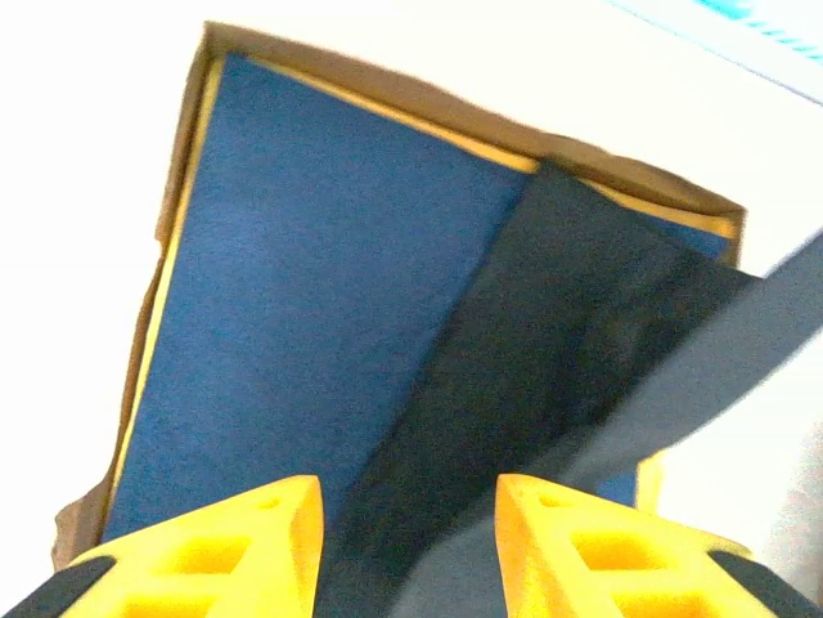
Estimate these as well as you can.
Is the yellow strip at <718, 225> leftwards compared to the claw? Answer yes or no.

No.

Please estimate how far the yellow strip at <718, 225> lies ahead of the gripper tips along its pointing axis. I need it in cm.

12.5 cm.

